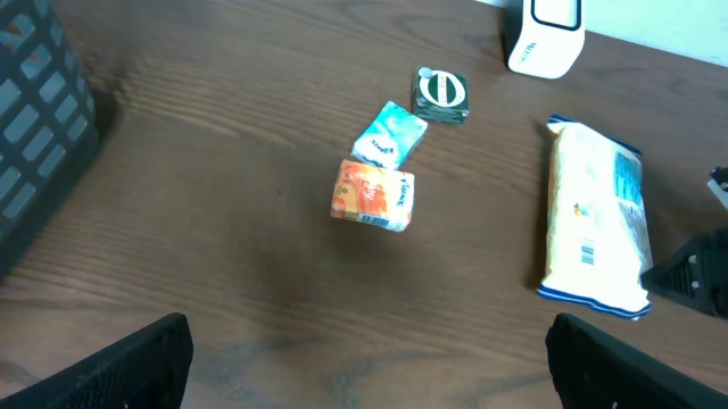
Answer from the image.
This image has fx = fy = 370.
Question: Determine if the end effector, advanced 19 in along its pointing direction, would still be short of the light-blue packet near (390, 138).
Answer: No

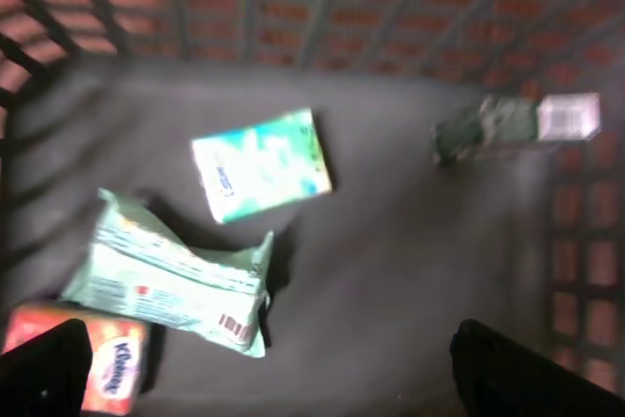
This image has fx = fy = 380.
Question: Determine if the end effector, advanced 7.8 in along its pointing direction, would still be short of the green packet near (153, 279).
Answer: No

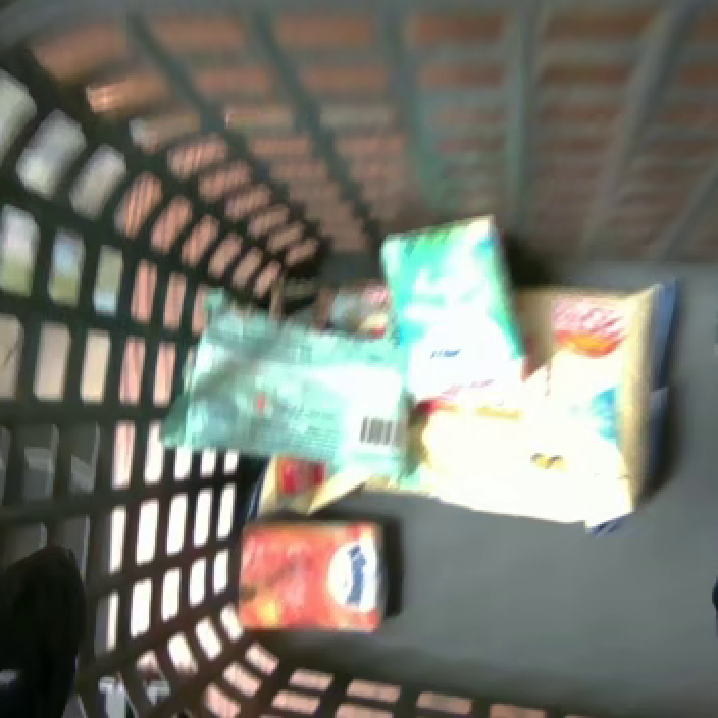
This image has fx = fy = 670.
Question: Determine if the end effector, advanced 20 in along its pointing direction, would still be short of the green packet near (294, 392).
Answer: No

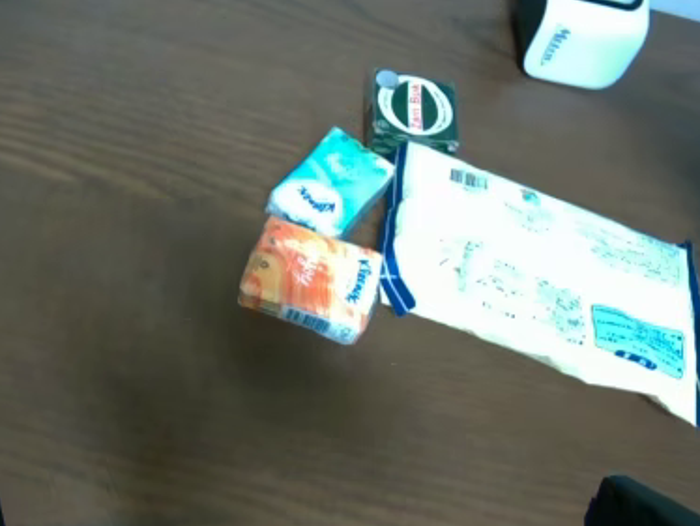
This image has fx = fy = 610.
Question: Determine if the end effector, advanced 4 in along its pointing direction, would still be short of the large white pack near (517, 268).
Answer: Yes

